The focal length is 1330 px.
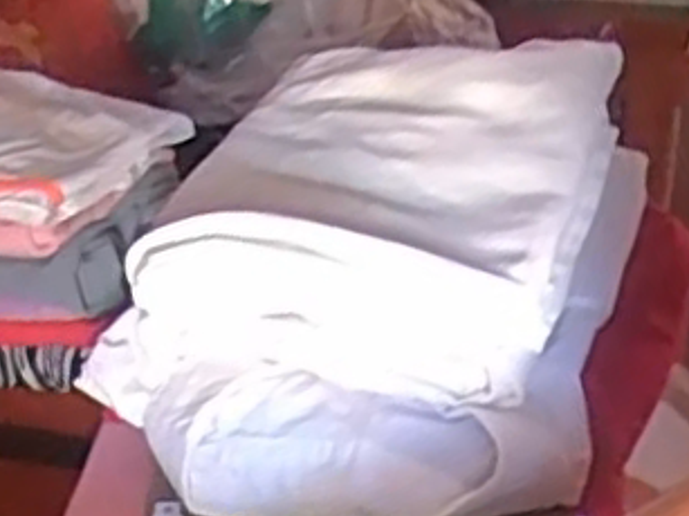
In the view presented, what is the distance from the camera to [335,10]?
1333 millimetres

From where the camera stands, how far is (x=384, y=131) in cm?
69.0

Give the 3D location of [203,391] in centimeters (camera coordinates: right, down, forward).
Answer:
(-6.4, 6.0, 60.2)

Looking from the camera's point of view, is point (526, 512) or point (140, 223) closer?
point (526, 512)

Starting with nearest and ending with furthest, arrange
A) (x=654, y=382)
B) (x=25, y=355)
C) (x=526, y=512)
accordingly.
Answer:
(x=526, y=512) < (x=654, y=382) < (x=25, y=355)

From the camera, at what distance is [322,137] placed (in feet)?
2.271

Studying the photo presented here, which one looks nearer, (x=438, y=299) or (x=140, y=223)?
(x=438, y=299)

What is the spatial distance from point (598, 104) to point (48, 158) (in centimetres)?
29.3

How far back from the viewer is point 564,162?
2.116 ft

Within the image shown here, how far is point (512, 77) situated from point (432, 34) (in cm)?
52.6

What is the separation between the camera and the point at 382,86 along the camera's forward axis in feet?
2.408

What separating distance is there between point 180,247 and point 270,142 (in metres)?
0.125

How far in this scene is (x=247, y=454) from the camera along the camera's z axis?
1.959ft

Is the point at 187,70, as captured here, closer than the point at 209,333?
No

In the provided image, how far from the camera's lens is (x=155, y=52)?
1.165 meters

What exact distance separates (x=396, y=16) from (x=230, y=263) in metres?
0.665

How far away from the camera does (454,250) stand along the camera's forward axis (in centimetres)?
57.9

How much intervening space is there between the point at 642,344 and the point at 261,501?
0.204m

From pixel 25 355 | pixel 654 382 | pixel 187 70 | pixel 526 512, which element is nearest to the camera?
pixel 526 512

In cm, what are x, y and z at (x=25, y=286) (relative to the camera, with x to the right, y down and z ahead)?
(-16.9, 1.5, 70.4)

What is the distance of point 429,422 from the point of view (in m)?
0.590

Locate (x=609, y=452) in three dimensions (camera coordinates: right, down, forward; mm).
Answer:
(120, 88, 604)

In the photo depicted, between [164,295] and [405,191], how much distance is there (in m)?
0.125
